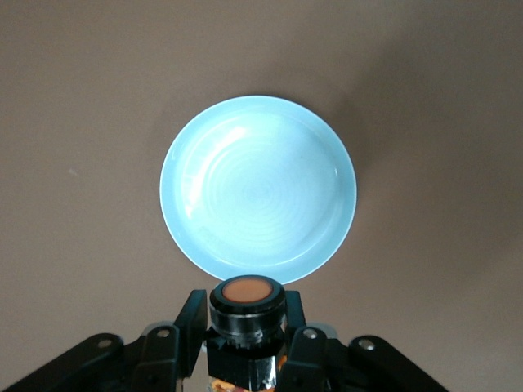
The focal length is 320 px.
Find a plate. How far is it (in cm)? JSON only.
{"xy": [257, 188], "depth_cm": 30.9}
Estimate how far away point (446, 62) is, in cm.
27.7
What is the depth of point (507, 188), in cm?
30.3
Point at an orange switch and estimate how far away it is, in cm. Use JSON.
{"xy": [248, 292], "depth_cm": 14.3}
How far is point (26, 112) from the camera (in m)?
0.305
